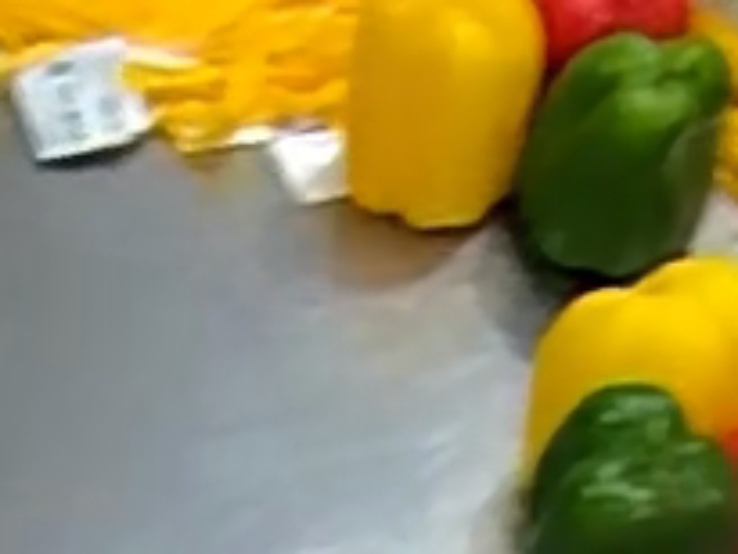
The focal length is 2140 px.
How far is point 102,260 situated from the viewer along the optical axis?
883 millimetres

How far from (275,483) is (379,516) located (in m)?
0.042

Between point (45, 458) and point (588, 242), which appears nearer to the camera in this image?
point (45, 458)

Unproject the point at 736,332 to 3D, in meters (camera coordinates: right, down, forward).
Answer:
(0.130, 0.020, 0.752)

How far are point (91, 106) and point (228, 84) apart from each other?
6.3 centimetres

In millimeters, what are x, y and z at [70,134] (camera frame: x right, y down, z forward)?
(-126, -60, 906)

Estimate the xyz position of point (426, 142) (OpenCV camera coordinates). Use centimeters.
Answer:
(2.4, -5.6, 87.9)

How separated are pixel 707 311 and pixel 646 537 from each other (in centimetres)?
12.3

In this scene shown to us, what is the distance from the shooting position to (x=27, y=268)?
0.882 meters

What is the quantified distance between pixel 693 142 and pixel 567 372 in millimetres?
121

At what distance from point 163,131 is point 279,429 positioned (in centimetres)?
18.5

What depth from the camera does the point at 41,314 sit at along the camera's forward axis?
86.2 cm

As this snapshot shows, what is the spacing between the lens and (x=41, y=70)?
924 millimetres

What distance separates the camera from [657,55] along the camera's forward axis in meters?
0.826

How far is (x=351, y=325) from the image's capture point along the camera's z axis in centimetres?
84.8

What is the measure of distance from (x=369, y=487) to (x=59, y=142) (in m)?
0.228

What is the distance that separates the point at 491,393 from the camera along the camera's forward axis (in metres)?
0.825

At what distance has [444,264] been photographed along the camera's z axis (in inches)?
34.85

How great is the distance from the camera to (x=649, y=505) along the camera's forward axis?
637 mm
